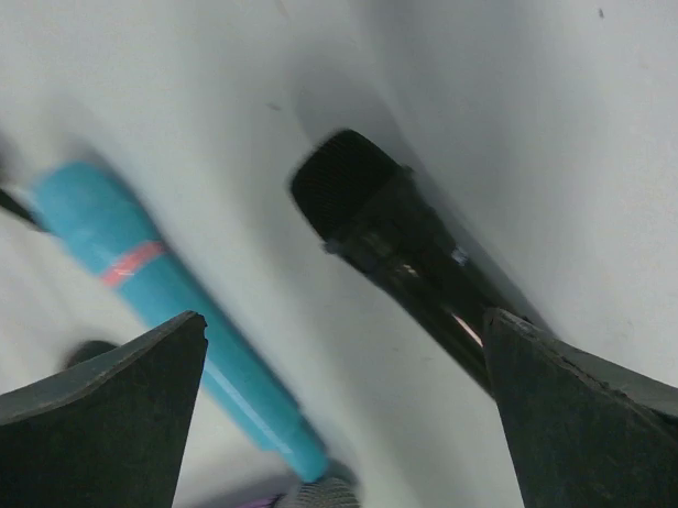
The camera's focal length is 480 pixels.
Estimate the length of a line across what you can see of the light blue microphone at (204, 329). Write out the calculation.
Physical span ≈ 22.7 cm
Edges: (52, 172), (326, 455)
Apparent span = √((326 - 52)² + (455 - 172)²) = 394 px
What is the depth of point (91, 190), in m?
0.253
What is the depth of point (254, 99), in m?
0.229
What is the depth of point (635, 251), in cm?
19.4
